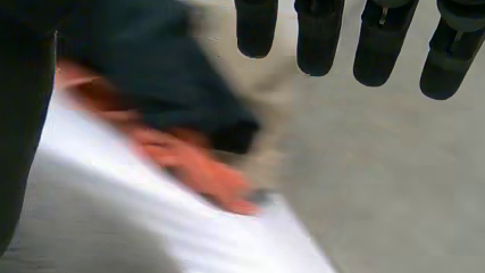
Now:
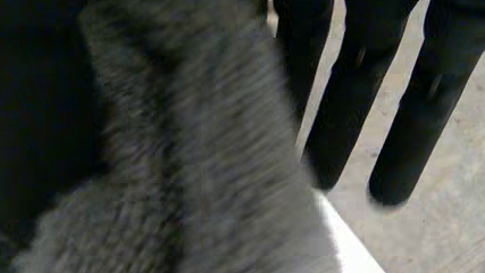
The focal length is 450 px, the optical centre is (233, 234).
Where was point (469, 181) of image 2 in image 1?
[443, 234]
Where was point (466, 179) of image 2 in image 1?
[440, 232]
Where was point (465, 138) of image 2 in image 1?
[438, 194]
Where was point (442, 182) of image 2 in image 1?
[419, 235]
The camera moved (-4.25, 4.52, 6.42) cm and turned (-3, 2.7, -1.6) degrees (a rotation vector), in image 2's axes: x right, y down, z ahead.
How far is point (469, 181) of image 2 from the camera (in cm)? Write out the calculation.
Match in image 1: (443, 234)
Lens distortion: small
Without the rotation = (443, 234) rotated by (3, -2.7, 1.6) degrees = (418, 216)
Disparity in x = 418 − 469 = -51 px
Pixels from centre = 418 − 233 = 185 px
Depth = (focal length × move right − pixels from centre × move ahead) ÷ disparity = (450 × (-4.25) − 185 × 6.42) ÷ (-51) = (-1912.5 − 1187.7) ÷ (-51) = -3100.2 ÷ (-51) = 60.8 cm
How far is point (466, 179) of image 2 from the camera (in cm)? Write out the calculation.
Match in image 1: (440, 232)
Lens distortion: small
Without the rotation = (440, 232) rotated by (3, -2.7, 1.6) degrees = (415, 214)
Disparity in x = 415 − 466 = -51 px
Pixels from centre = 415 − 233 = 182 px
Depth = (focal length × move right − pixels from centre × move ahead) ÷ disparity = (450 × (-4.25) − 182 × 6.42) ÷ (-51) = (-1912.5 − 1168.44) ÷ (-51) = -3080.94 ÷ (-51) = 60.4 cm
